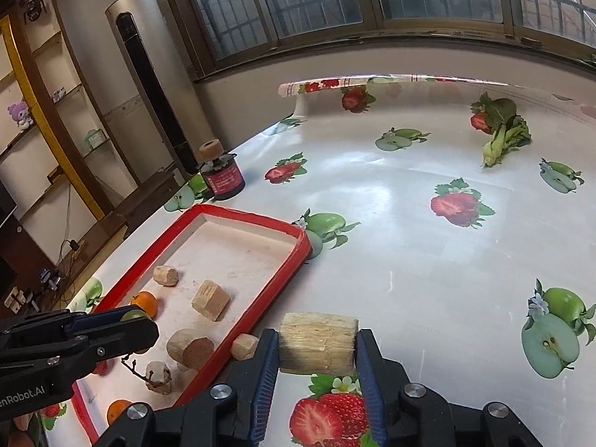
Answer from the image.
far object the block at (210, 299) vs the tall grey floor-standing air conditioner at (167, 87): tall grey floor-standing air conditioner
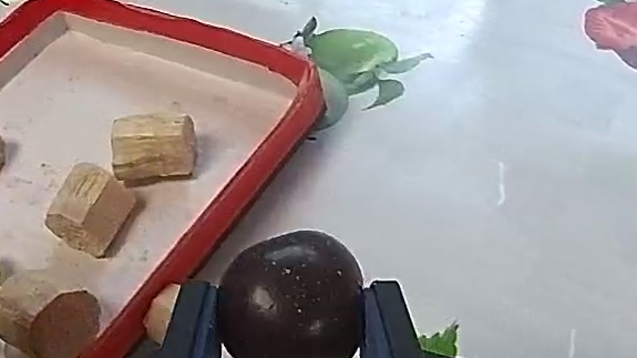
far object the tray at (73, 60) vs the block at (91, 205): tray
